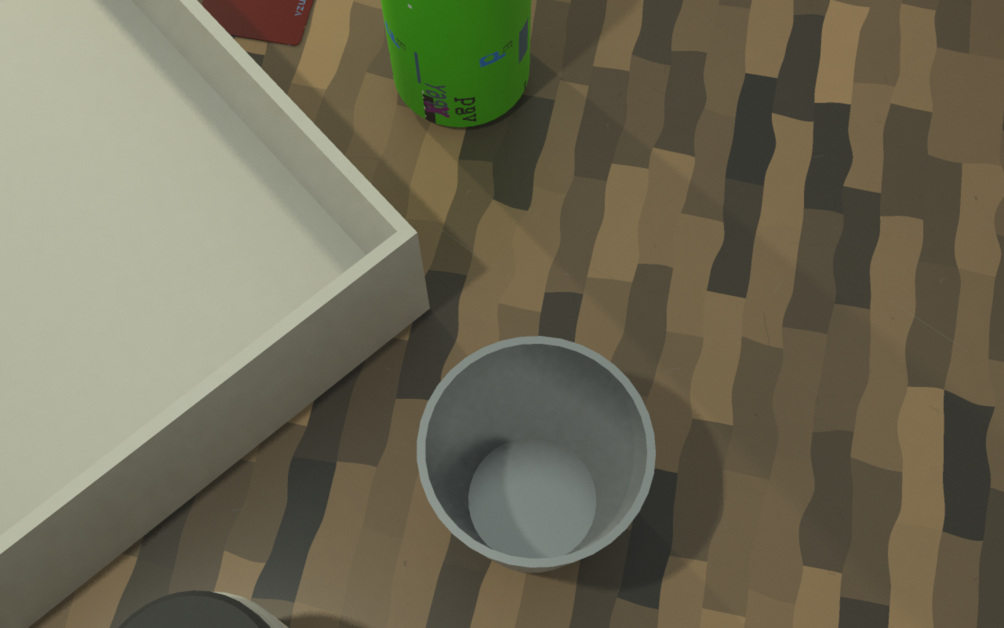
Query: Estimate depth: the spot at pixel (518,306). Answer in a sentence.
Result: The spot at pixel (518,306) lies at roughly 51.8 cm from the camera.
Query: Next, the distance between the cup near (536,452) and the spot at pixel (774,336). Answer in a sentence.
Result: distance from the cup near (536,452) to the spot at pixel (774,336) is roughly 11.8 cm
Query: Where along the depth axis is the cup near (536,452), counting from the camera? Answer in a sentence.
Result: The cup near (536,452) lies at roughly 48.8 cm from the camera.
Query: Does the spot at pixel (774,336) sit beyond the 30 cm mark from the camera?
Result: Yes
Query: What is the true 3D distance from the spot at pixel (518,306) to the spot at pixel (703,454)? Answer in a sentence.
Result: The vector from the spot at pixel (518,306) to the spot at pixel (703,454) has a length of 10.3 cm.
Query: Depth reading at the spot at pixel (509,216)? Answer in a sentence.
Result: The camera is separated from the spot at pixel (509,216) by 53.5 cm.
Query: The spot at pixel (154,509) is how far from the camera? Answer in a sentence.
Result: Seen from the camera, the spot at pixel (154,509) lies at a depth of 46.7 cm.
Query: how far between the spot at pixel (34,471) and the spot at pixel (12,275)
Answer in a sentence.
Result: Going straight from the spot at pixel (34,471) to the spot at pixel (12,275) covers 9.3 cm.
